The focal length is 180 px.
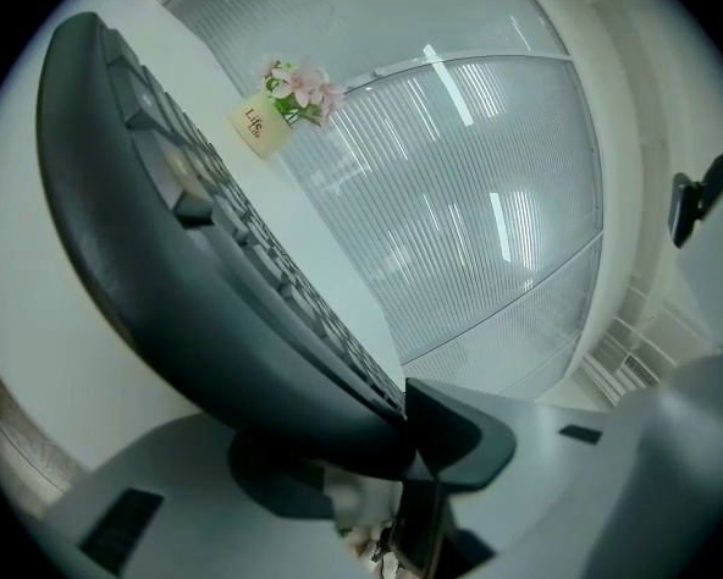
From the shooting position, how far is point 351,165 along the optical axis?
48.2 centimetres

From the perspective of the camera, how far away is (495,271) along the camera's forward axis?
0.694 metres

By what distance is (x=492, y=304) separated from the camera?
0.776m

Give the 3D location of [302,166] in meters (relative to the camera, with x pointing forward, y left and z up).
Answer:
(0.468, 0.174, 0.355)

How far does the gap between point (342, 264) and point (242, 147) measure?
1.102 feet

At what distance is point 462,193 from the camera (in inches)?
21.36

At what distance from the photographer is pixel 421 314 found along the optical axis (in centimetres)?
74.8

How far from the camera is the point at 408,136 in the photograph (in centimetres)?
45.2

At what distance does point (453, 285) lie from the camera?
701mm

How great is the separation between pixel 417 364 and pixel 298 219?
0.857m

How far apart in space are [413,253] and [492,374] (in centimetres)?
112.8

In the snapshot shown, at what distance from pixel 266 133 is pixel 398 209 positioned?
0.420m

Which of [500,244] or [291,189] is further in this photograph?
[500,244]

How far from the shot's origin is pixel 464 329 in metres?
0.819

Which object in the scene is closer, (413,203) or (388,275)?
(413,203)

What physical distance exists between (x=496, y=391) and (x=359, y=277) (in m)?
1.565

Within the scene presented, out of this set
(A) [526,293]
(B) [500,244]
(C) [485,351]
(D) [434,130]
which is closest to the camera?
(D) [434,130]

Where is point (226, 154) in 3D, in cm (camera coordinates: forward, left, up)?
(17.7, 17.4, 17.3)

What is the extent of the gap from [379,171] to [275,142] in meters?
0.324

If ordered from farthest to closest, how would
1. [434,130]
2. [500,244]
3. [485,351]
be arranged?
[485,351] > [500,244] > [434,130]

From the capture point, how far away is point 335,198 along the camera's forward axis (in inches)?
20.49

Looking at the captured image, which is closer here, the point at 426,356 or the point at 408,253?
the point at 408,253

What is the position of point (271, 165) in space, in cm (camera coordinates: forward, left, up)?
(32.7, 19.0, 26.0)
